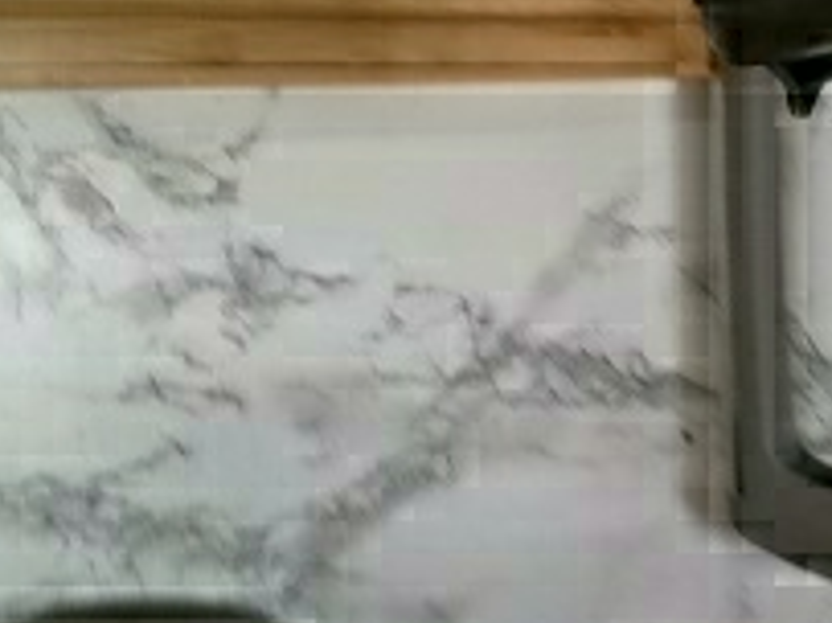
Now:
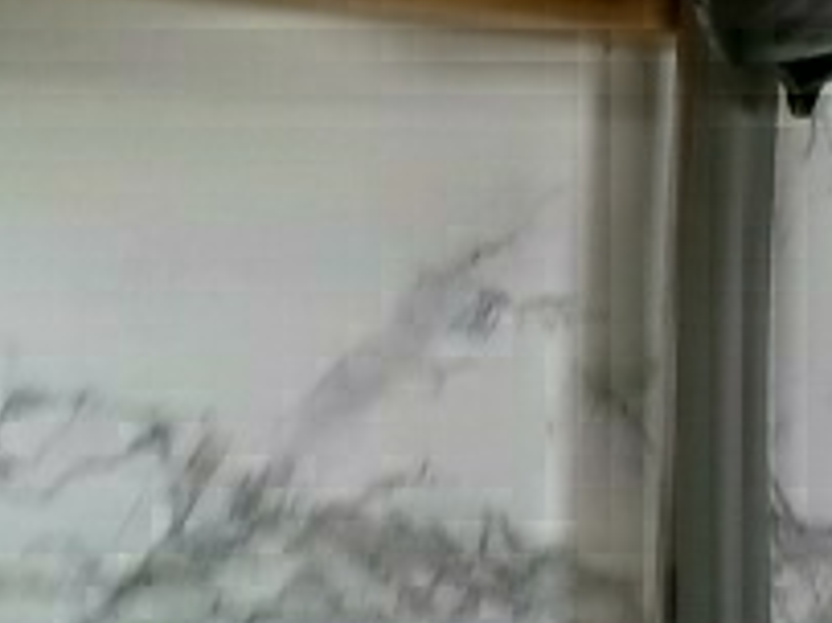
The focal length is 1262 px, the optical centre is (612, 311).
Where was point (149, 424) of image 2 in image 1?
[458, 300]
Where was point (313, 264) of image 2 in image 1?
[531, 215]
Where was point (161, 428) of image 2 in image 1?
[464, 302]
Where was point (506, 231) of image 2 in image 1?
[632, 191]
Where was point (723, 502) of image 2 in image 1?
[757, 329]
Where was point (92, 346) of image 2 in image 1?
[431, 261]
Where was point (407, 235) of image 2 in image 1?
[579, 197]
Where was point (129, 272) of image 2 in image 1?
[445, 224]
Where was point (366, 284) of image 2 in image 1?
[559, 225]
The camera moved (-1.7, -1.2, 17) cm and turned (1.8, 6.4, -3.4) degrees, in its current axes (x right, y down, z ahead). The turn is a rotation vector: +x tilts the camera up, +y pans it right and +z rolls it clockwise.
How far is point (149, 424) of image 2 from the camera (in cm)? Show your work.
In image 1: (458, 300)
Lens distortion: small
With the camera's turn undone = (458, 300) rotated by (-1.8, -6.4, 3.4) degrees = (312, 326)
Shift in x = 312 - 149 = 163 px
Pixels from centre = 312 - 612 = -300 px
Depth = (focal length * move right - pixels from centre * move ahead) / shift = (1262 * (-1.7) - (-300) * 17) / 163 = (-2145.4 - (-5100)) / 163 = 2954.6 / 163 = 18.1 cm
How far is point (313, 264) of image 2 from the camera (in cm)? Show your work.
In image 1: (531, 215)
Lens distortion: small
With the camera's turn undone = (531, 215) rotated by (-1.8, -6.4, 3.4) degrees = (393, 245)
Shift in x = 393 - 313 = 80 px
Pixels from centre = 393 - 612 = -219 px
Depth = (focal length * move right - pixels from centre * move ahead) / shift = (1262 * (-1.7) - (-219) * 17) / 80 = (-2145.4 - (-3723)) / 80 = 1577.6 / 80 = 19.7 cm
